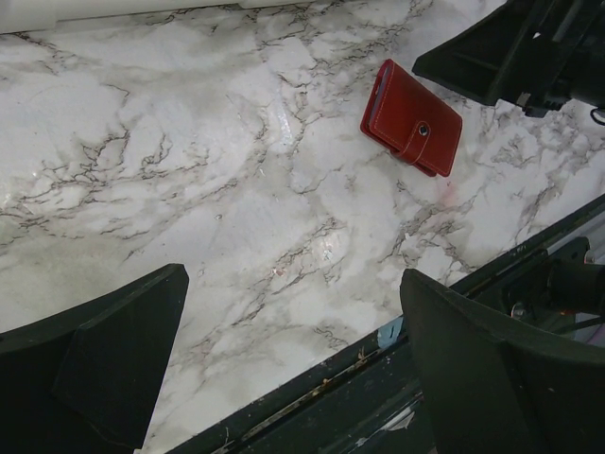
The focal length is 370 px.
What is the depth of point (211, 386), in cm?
28.0
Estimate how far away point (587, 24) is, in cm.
23.8
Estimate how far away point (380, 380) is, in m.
0.360
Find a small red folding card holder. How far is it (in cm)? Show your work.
Position in the image: (406, 118)
Opposite edges: (391, 152), (434, 95)
Size in pixels = sqrt((434 - 391)**2 + (152 - 95)**2) = 71 px
Real size ~ 7.2 cm
Depth = focal length * real size / size in pixels = 370 * 7.2 / 71 = 37.5 cm
